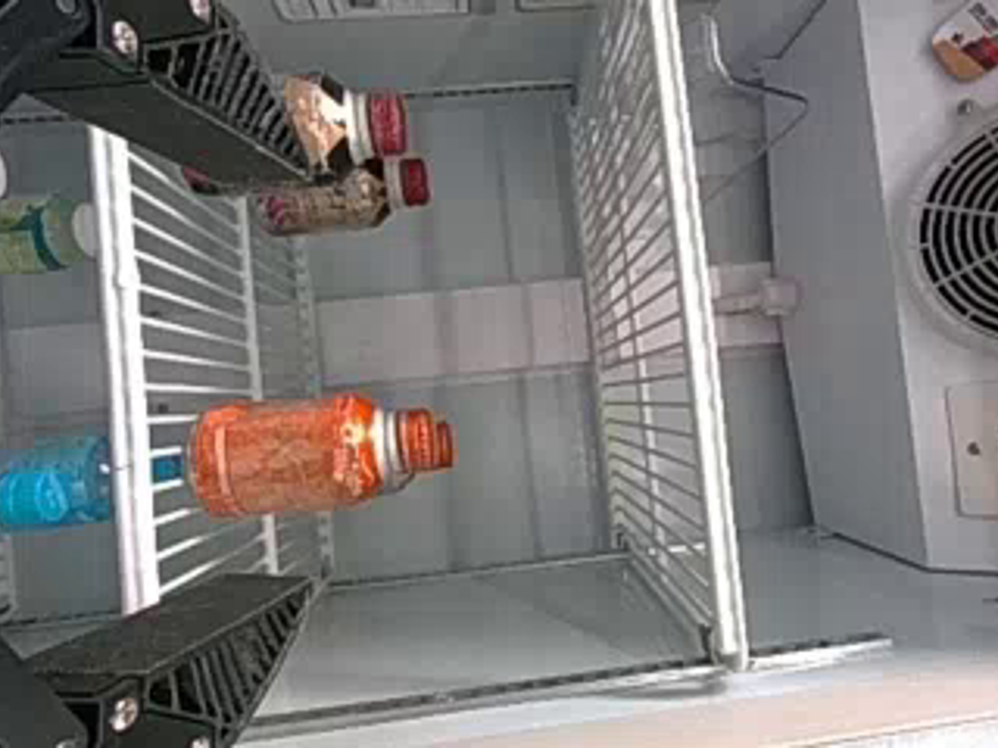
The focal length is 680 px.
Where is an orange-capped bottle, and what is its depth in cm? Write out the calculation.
Location: (300, 456)
Edge pixels: (188, 464), (452, 442)
Span in pixels = √((452 - 188)² + (464 - 442)²) = 265 px
Real span ≈ 14.4 cm
Depth = focal length · real span / span in pixels = 680 · 14.4 / 265 = 37.0 cm
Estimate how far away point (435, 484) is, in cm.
68.0
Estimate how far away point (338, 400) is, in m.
0.383
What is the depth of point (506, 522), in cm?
68.4
